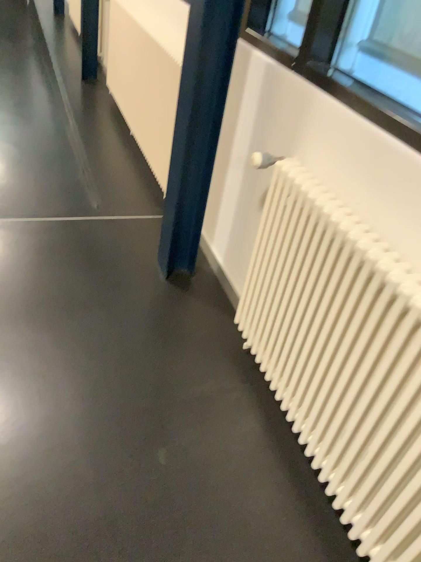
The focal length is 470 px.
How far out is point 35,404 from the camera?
5.34ft

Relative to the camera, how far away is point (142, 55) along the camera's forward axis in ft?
10.8

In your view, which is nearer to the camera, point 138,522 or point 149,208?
point 138,522

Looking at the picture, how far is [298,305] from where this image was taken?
156 centimetres

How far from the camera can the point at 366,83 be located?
1.61 m

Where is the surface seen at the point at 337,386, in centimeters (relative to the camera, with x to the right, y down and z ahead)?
(38, 33, 138)

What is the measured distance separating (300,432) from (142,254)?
1.25 m

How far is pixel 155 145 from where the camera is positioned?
10.0 ft

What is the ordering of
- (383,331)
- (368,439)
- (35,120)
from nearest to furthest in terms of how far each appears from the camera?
(383,331) < (368,439) < (35,120)

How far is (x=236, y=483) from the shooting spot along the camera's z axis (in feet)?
4.97

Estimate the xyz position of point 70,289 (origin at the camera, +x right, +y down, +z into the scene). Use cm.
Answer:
(-64, 7, 214)

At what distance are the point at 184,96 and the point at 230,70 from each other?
28 centimetres

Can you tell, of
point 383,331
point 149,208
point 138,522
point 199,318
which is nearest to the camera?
point 383,331

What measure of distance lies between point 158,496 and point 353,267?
907 millimetres

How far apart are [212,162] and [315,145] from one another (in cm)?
76

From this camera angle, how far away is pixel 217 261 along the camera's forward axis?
245 centimetres

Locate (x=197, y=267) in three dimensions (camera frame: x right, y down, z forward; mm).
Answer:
(-66, -38, 2467)

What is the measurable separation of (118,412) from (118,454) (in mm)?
164

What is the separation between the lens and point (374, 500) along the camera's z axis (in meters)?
1.27

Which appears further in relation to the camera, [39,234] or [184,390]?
[39,234]

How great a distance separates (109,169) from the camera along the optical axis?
10.5 feet

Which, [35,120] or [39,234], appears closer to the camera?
[39,234]

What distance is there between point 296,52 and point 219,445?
1448 mm
